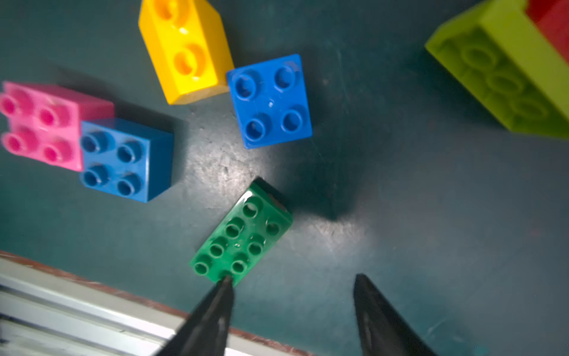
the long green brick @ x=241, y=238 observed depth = 114 millimeters.
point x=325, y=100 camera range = 103 millimeters.
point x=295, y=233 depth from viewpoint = 126 millimeters.
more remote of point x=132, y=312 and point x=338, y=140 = Point x=132, y=312.
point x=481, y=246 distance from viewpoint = 125 millimeters.
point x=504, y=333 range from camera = 145 millimeters.
